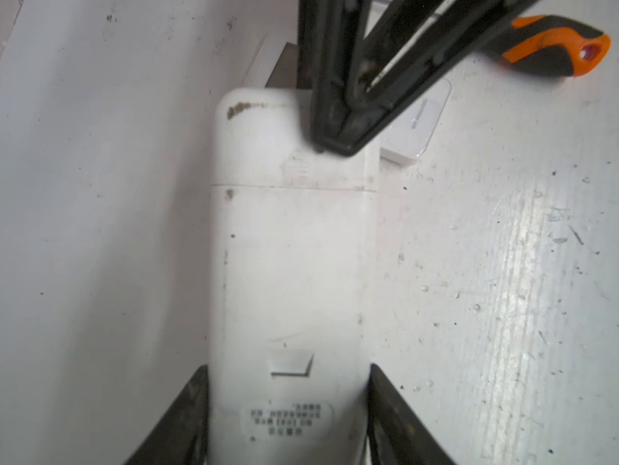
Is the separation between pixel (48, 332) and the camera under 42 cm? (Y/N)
Y.

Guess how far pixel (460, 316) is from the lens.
16.3 cm.

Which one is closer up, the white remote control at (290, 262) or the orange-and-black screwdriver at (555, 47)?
The white remote control.

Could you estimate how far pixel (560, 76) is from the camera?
17.7 cm.

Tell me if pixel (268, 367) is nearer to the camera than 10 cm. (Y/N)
Y.

